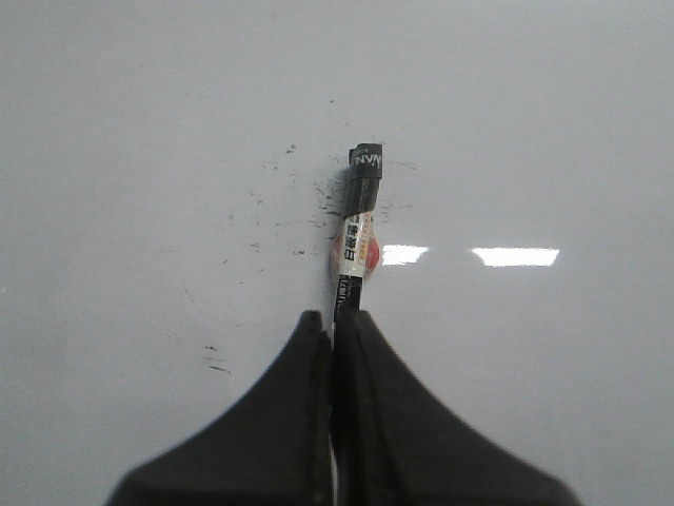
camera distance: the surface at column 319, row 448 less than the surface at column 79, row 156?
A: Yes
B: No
A: Yes
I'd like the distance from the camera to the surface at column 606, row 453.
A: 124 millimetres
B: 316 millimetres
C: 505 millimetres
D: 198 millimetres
B: 316 millimetres
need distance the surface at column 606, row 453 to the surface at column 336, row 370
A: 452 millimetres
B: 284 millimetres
B: 284 millimetres
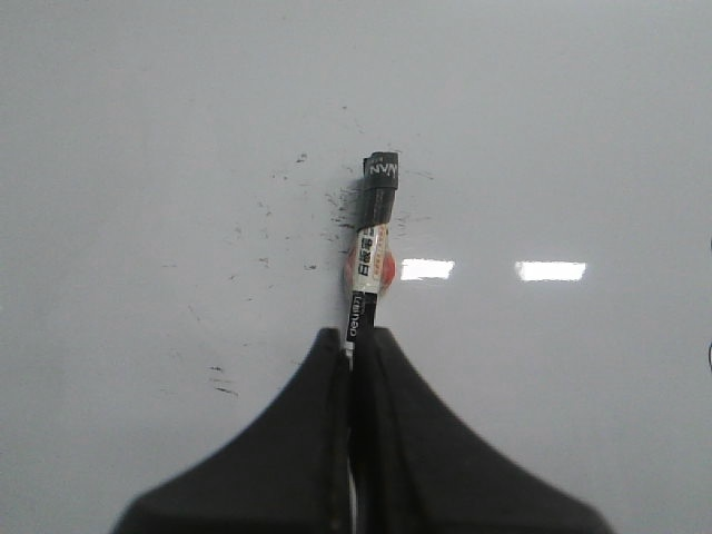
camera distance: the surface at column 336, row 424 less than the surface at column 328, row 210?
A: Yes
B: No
A: Yes
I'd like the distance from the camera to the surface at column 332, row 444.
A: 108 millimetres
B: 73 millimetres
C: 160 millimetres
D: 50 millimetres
B: 73 millimetres
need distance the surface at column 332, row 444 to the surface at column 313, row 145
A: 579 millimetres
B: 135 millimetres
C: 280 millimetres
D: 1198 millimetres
C: 280 millimetres
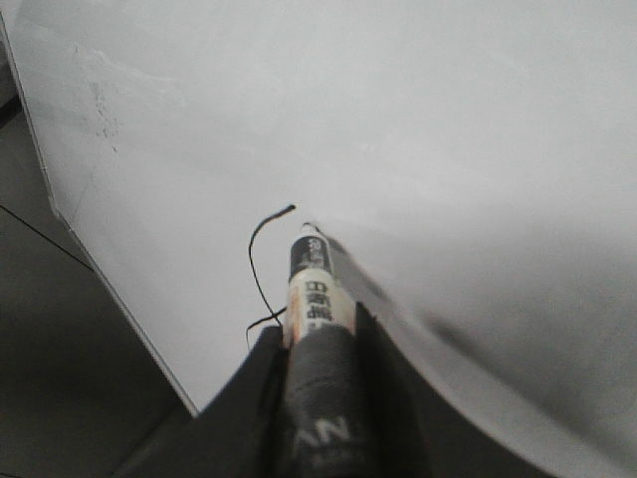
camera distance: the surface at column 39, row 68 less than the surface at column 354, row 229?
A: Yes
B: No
B: No
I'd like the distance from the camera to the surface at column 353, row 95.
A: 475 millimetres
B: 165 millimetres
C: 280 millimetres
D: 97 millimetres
B: 165 millimetres
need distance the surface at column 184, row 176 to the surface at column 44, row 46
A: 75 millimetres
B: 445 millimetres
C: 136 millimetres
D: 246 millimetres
D: 246 millimetres
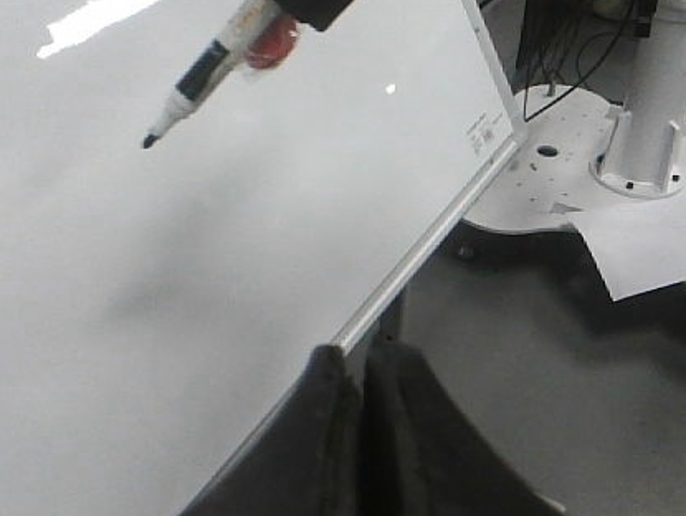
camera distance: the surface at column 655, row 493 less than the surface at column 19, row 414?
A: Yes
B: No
B: No
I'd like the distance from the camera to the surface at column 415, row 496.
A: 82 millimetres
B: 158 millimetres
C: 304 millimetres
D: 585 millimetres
A: 82 millimetres
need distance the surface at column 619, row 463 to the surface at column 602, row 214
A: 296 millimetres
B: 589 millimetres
B: 589 millimetres
